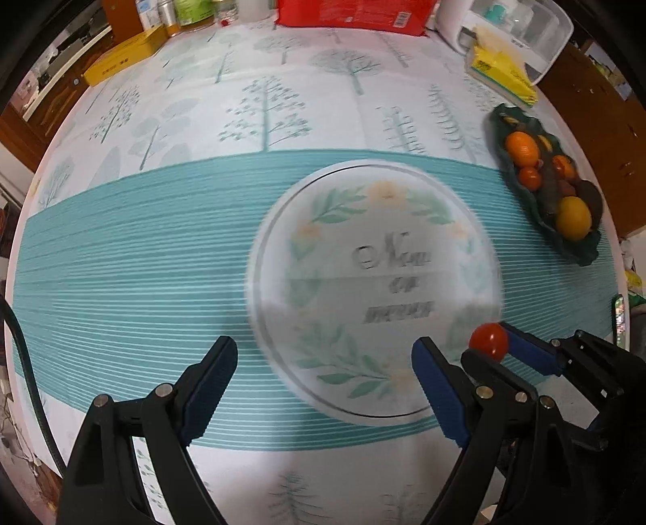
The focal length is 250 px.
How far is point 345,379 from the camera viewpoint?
5.85 inches

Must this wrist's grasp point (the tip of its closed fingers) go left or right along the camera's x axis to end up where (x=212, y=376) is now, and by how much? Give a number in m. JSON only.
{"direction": "left", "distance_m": 0.042}

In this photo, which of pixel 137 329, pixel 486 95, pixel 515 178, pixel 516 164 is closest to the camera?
pixel 137 329

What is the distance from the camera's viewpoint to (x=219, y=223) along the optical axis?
0.17 meters

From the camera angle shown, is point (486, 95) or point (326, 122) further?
point (486, 95)

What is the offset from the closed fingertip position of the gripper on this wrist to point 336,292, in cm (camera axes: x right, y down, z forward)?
(1.0, -2.2, 3.1)

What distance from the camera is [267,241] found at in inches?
6.55

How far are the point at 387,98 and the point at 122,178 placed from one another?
0.940ft

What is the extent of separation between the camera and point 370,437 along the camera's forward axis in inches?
5.50

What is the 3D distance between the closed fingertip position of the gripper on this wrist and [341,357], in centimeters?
3.1

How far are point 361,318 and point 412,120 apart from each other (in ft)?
0.67

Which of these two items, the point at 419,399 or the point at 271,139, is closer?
the point at 419,399

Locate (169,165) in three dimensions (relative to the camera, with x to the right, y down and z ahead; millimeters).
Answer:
(-136, -97, 177)

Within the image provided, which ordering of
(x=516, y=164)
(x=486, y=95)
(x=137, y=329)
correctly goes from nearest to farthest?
(x=137, y=329)
(x=516, y=164)
(x=486, y=95)

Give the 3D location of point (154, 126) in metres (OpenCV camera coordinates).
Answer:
(-0.182, -0.160, 0.189)

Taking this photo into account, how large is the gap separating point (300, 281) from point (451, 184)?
15.9 cm

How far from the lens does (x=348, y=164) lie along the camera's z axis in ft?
0.61

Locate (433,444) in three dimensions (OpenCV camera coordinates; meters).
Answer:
(0.084, 0.127, 0.139)

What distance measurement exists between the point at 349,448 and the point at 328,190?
185 mm

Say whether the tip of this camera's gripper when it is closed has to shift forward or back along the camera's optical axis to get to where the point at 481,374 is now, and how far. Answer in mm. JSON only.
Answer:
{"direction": "back", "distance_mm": 26}

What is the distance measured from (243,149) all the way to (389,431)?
245mm

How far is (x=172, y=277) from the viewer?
0.510 ft

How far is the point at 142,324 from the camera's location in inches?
5.73

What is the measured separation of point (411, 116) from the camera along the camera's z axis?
209mm

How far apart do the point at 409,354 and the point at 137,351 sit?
197mm

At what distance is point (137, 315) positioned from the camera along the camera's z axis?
14.6 centimetres

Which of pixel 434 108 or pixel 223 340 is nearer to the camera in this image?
pixel 223 340
